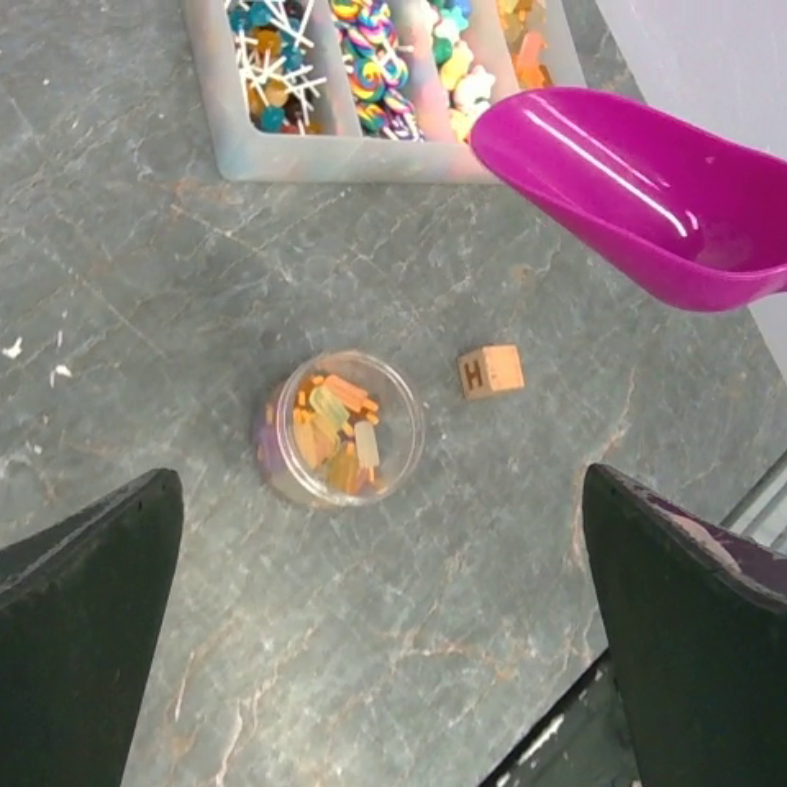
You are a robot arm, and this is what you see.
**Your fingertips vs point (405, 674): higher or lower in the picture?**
higher

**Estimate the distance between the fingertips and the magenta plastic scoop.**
0.178 m

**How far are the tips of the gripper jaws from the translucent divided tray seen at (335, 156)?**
0.329 m

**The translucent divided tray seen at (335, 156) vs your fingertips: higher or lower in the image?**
higher

